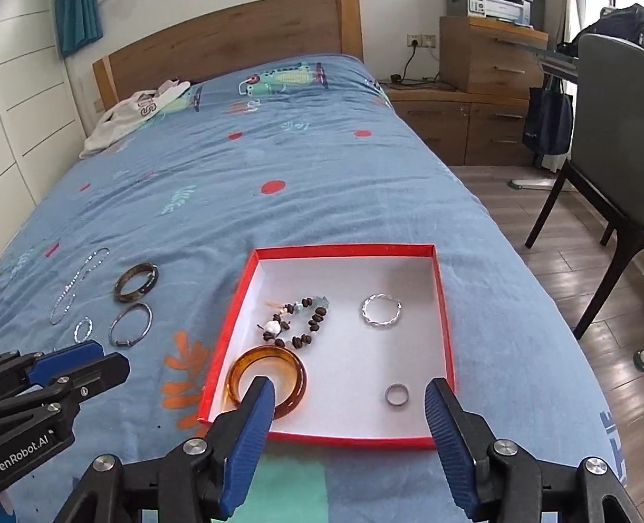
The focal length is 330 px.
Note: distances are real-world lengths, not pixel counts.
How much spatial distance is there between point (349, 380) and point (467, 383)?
10.5cm

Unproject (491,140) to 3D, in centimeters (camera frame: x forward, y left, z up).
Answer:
(151.3, -89.4, 68.6)

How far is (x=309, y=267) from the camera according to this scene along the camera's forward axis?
1.225ft

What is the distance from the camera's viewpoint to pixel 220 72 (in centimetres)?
152.8

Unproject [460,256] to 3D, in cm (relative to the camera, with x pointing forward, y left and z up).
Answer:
(37.1, -16.7, 0.9)

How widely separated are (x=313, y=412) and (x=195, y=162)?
2.252ft

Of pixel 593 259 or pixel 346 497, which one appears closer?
pixel 346 497

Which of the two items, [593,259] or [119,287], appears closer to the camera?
[119,287]

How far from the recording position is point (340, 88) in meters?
1.181

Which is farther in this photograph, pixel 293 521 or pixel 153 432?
pixel 153 432

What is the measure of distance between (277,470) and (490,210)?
1383 mm

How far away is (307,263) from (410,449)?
8.98 inches

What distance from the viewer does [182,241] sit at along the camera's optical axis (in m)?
0.478

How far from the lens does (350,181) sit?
1.766ft

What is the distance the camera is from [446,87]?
1471 mm

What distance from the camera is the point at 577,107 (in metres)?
0.649

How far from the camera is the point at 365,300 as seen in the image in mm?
335
